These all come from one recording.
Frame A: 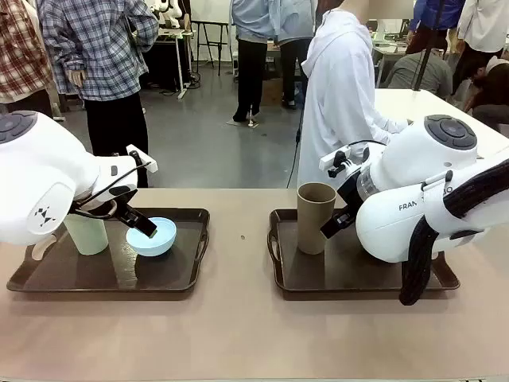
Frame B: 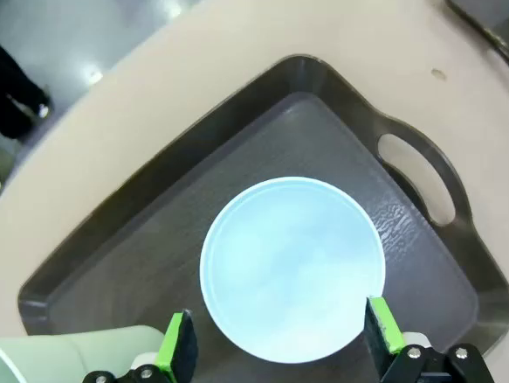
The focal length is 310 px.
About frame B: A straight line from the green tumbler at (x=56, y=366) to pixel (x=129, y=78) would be 27.9 centimetres long.
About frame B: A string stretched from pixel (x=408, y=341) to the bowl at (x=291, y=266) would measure 10.2 centimetres.
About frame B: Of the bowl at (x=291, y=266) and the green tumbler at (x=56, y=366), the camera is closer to the green tumbler.
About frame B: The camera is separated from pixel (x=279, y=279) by 19.1 centimetres.
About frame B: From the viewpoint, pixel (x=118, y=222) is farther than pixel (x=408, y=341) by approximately 16.5 centimetres.
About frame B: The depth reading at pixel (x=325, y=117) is 25.1 centimetres.
